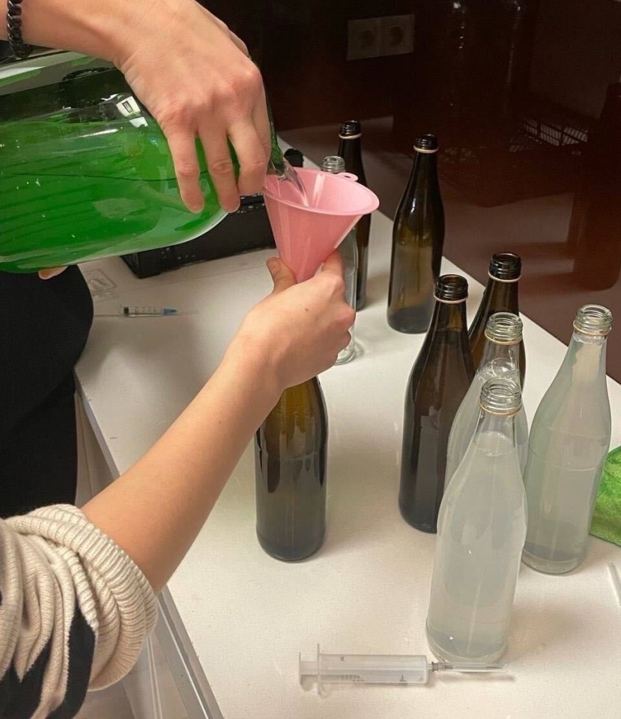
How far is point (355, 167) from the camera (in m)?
1.119
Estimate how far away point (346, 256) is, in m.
1.082
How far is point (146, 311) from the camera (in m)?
1.110
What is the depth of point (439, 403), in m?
0.752
